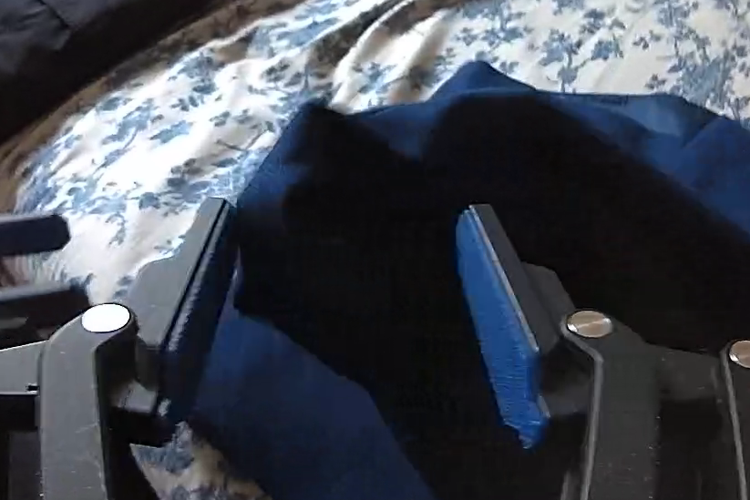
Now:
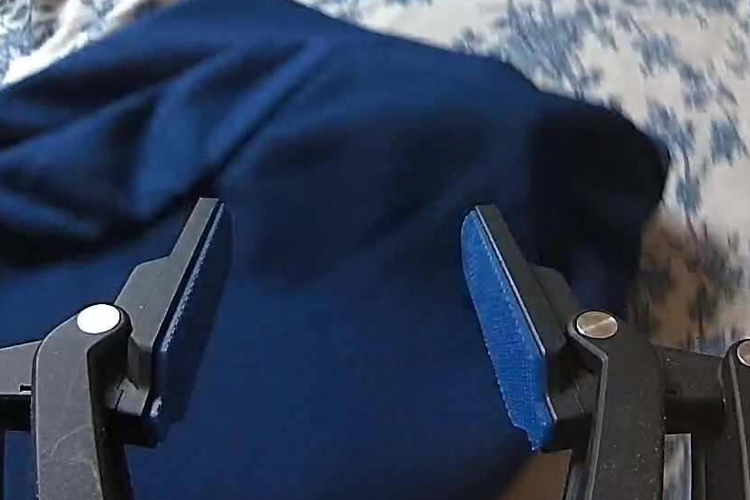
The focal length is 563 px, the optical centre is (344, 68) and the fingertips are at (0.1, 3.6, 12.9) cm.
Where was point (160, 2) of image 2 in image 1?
[424, 67]
